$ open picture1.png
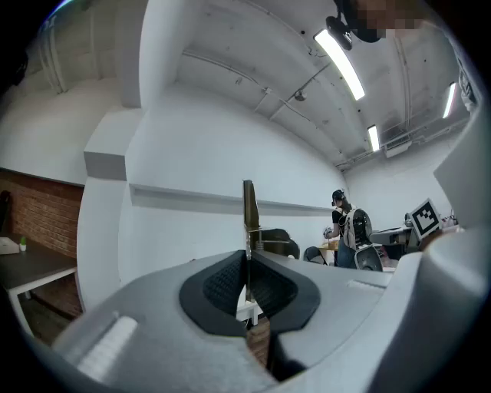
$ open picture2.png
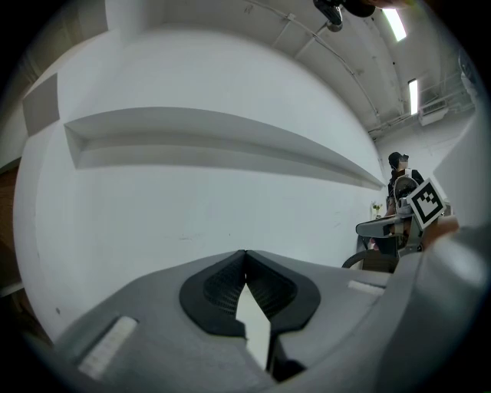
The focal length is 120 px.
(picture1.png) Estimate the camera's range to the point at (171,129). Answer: About 0.973m
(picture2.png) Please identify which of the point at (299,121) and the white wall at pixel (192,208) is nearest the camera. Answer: The white wall at pixel (192,208)
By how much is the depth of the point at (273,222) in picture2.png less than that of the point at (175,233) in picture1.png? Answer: 0.362m
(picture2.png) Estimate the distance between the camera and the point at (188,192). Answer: About 0.438m
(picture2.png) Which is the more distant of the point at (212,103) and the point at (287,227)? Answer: The point at (287,227)
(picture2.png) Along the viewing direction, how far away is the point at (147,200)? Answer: About 0.370m
